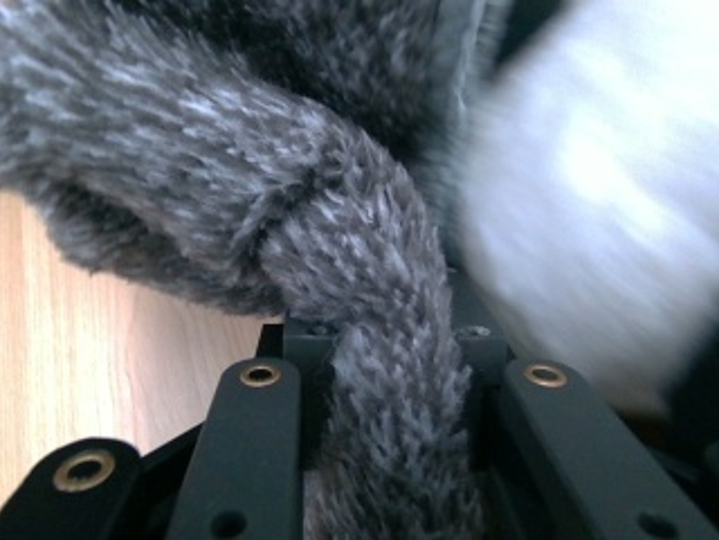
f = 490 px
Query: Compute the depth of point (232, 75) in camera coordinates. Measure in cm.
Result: 8.0 cm
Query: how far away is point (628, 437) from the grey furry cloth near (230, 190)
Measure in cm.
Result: 6.7 cm
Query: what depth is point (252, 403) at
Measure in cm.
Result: 6.7 cm
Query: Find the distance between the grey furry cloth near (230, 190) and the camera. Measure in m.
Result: 0.080 m
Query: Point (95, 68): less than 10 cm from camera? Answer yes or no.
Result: yes
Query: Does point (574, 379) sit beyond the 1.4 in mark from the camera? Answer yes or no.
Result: yes
